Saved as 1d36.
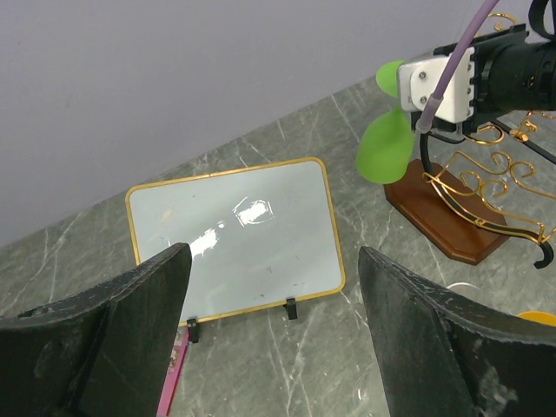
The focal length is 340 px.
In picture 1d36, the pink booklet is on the left.
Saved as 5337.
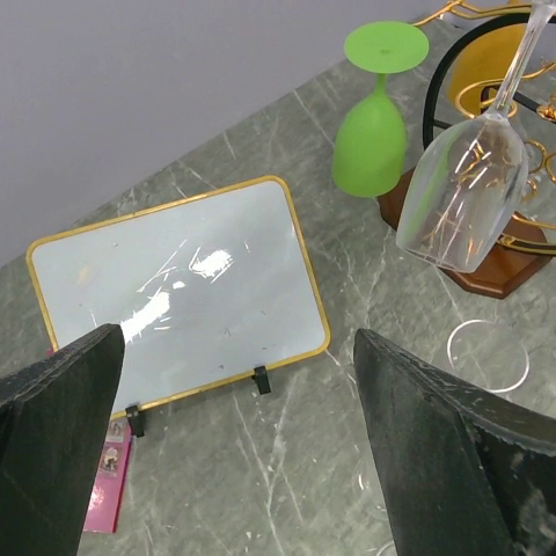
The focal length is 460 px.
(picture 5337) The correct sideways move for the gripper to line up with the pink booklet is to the left.
